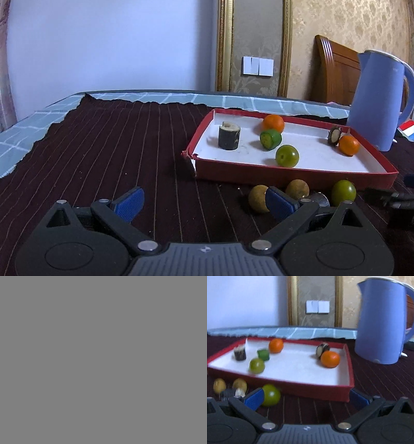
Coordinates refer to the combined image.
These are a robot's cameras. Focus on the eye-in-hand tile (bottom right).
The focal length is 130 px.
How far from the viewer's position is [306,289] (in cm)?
83.3

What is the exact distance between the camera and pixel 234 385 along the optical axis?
7.65 inches

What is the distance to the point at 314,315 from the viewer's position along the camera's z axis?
921mm

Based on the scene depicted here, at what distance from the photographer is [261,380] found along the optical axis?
7.83 inches

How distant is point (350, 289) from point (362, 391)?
3.223 ft

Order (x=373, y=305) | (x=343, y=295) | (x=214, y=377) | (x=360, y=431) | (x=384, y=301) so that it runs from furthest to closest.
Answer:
(x=343, y=295) → (x=373, y=305) → (x=384, y=301) → (x=214, y=377) → (x=360, y=431)

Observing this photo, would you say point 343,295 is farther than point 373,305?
Yes

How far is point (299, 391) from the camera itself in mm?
196

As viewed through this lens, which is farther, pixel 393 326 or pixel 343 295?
pixel 343 295

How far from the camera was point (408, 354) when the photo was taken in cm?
36.9

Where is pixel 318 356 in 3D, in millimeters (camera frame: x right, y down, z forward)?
(19, -7, 319)

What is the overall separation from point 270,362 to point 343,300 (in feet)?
2.922

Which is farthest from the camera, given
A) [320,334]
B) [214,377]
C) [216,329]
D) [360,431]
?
[216,329]

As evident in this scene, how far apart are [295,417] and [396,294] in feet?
1.142

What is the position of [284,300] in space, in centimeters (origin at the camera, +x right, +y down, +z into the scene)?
(-19.8, -45.9, 91.5)

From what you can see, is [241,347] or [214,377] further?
[241,347]

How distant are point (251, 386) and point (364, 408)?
200 mm

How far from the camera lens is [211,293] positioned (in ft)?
2.508

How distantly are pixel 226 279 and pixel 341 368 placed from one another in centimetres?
112.9

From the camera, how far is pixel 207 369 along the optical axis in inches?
8.95

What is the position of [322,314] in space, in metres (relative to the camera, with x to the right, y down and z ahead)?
(0.089, -0.339, 0.930)

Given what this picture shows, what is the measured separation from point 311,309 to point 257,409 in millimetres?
844

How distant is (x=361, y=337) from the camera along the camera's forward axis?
345 mm
